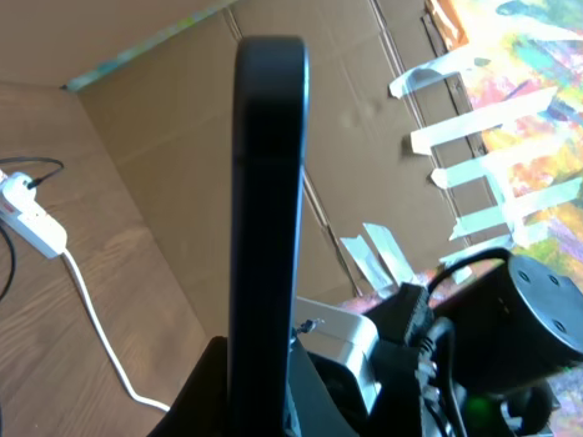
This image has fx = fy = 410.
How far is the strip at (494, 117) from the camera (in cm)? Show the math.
Physical size ≈ 33.1 cm
Endpoints: (412, 146), (553, 98)
Size in pixels = √((553 - 412)² + (146 - 98)²) = 149 px
Depth = focal length · physical size / size in pixels = 410 · 33.1 / 149 = 91.1 cm
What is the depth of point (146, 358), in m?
0.830
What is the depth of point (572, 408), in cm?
111.2
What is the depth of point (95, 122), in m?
1.059
